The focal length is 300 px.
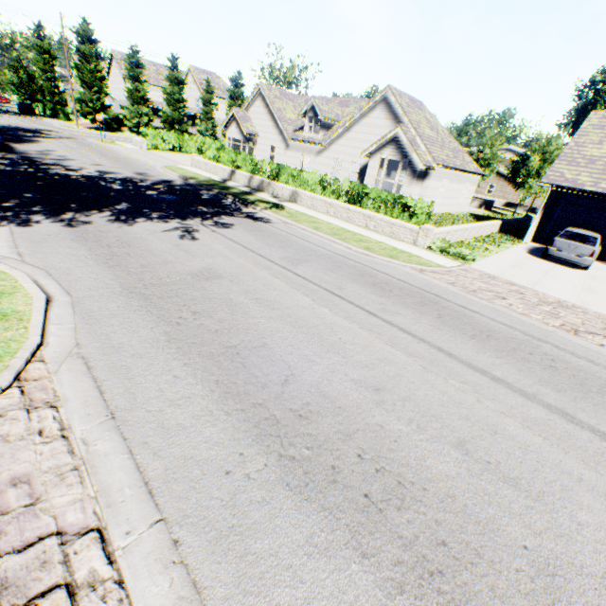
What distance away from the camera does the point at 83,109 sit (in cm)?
3978

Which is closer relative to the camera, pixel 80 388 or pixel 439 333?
pixel 80 388

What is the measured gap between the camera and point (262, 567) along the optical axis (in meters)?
2.43

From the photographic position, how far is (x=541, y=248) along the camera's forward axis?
18016mm

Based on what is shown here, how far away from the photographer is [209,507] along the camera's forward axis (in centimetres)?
275

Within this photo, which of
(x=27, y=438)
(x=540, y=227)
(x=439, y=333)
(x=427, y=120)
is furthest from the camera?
(x=427, y=120)

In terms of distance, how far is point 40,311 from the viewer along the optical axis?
4.75 m

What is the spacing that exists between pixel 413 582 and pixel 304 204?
53.8 feet

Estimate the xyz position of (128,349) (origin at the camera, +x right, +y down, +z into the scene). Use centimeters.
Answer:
(-255, 68, 443)

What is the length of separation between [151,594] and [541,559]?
3409 mm

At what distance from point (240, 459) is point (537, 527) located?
3.14m

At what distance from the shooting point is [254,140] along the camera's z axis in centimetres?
3306

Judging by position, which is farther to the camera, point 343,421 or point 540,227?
point 540,227

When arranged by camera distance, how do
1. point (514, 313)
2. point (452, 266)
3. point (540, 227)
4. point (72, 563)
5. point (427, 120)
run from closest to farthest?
point (72, 563) < point (514, 313) < point (452, 266) < point (540, 227) < point (427, 120)

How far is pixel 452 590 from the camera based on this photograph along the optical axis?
2.52 metres

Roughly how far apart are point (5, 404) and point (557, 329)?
10.7m

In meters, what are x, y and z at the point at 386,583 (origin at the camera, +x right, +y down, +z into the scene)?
(0.69, 2.30, 2.48)

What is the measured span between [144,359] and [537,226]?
23293mm

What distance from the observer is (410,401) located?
4.45 m

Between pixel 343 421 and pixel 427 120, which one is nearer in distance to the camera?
pixel 343 421

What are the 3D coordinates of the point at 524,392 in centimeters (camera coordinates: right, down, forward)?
(373, 151, 512)

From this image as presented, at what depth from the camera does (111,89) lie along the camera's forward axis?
202 ft

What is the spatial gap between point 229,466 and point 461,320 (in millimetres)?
6244
